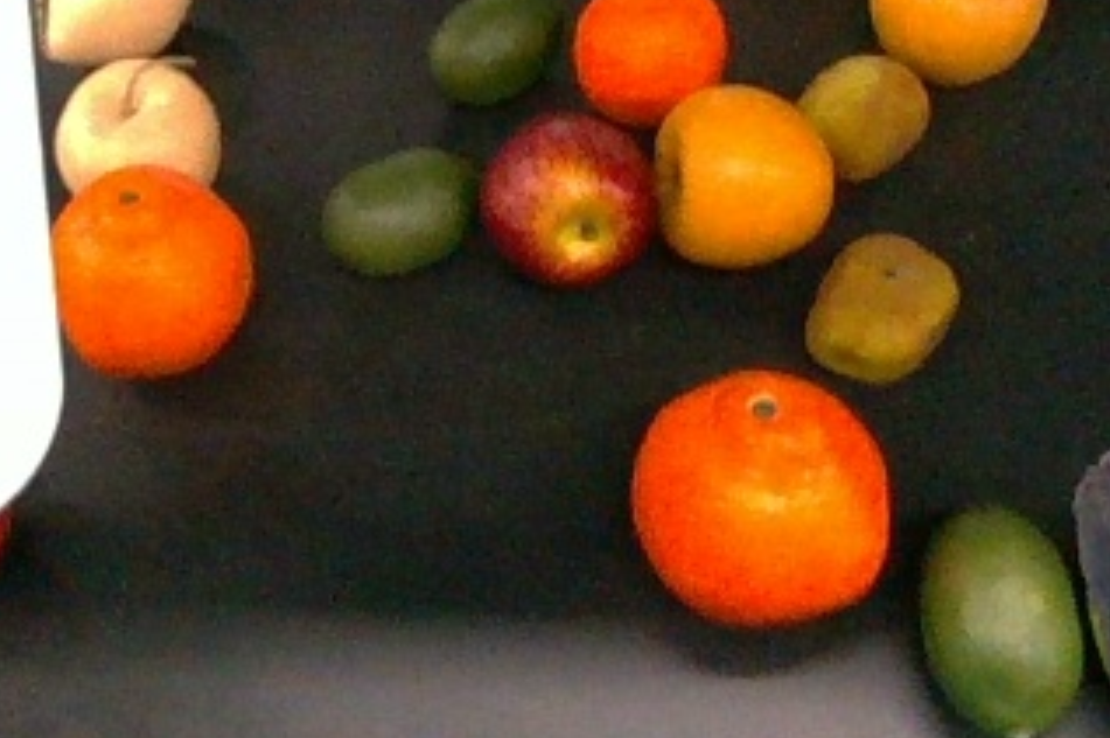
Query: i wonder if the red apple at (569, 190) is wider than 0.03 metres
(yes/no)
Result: yes
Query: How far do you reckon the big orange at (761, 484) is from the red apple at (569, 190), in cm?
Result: roughly 16.9 centimetres
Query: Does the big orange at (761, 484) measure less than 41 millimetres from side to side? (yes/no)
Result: no
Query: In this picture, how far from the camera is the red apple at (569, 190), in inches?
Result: roughly 24.3 inches
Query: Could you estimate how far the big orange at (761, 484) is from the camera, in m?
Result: roughly 0.494 metres
